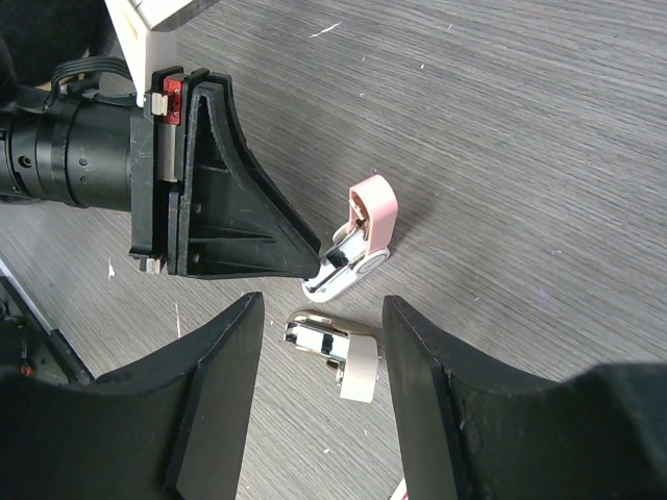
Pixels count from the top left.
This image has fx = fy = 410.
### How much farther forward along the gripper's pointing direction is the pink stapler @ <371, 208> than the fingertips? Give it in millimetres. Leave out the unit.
60

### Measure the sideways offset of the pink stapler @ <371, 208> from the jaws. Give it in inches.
right by 0.9

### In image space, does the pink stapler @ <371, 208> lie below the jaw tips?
no

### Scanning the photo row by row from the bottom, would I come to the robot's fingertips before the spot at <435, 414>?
no

